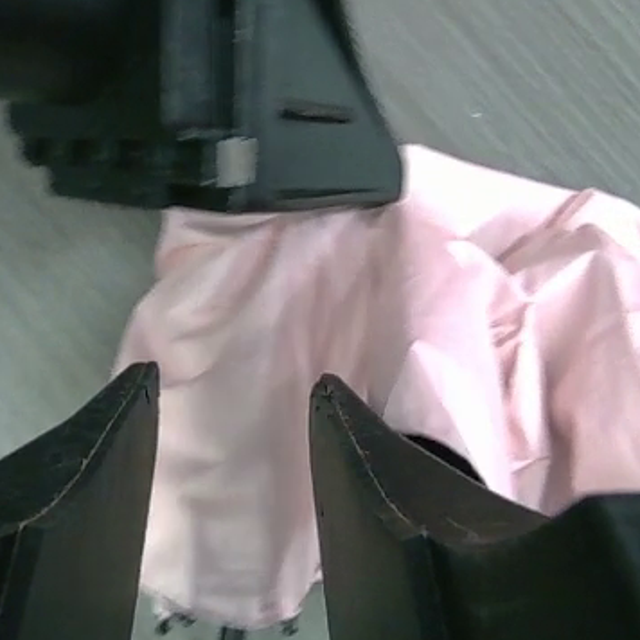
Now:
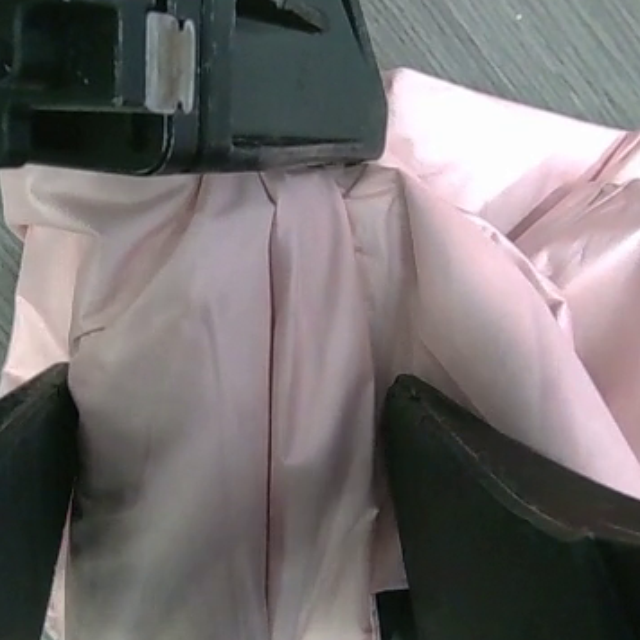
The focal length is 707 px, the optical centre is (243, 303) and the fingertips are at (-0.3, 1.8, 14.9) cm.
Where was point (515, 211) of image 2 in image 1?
[496, 241]
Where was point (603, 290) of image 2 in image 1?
[561, 293]
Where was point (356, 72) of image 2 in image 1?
[374, 145]
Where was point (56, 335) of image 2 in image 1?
[167, 326]
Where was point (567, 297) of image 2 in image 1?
[536, 299]
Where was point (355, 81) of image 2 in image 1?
[373, 151]
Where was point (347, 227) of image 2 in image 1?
[364, 255]
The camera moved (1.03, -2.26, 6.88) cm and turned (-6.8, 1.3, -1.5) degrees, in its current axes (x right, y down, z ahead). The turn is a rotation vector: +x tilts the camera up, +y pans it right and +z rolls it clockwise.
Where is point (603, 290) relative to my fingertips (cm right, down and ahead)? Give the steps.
In image 1: (561, 293)
Lens distortion: small
With the camera's turn undone = (561, 293) rotated by (6.8, -1.3, 1.5) degrees = (546, 217)
Parallax in y = 217 - 290 = -73 px
Pixels from centre = 217 - 303 = -86 px
Depth = (focal length × move down - pixels from centre × move ahead) / parallax = (707 × (-2.26) - (-86) × 6.88) / (-73) = (-1597.82 - (-591.68)) / (-73) = -1006.14 / (-73) = 13.8 cm
Right of the camera = (x - centre x) × depth / focal length = (603 - 243) × 13.8 / 707 = 7.0 cm
Down from the camera = (y - centre y) × depth / focal length = (290 - 303) × 13.8 / 707 = -0.3 cm
Offset = (right, down, depth) - fingertips = (7.0, -0.3, 13.8) - (-0.3, 1.8, 14.9) = (7.3, -2.1, -1.1) cm
Would closing now pinch that exact spot? no
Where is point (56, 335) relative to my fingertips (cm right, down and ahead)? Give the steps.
In image 1: (167, 326)
Lens distortion: small
With the camera's turn undone = (167, 326) rotated by (6.8, -1.3, 1.5) degrees = (151, 240)
Parallax in x = 151 - 56 = 95 px
Pixels from centre = 151 - 243 = -92 px
Depth = (focal length × move right - pixels from centre × move ahead) / parallax = (707 × 1.03 - (-92) × 6.88) / 95 = (728.21 - (-632.96)) / 95 = 1361.17 / 95 = 14.3 cm
Right of the camera = (x - centre x) × depth / focal length = (56 - 243) × 14.3 / 707 = -3.8 cm
Down from the camera = (y - centre y) × depth / focal length = (335 - 303) × 14.3 / 707 = 0.6 cm
Offset = (right, down, depth) - fingertips = (-3.8, 0.6, 14.3) - (-0.3, 1.8, 14.9) = (-3.5, -1.2, -0.6) cm
Would closing now pinch that exact spot? maybe
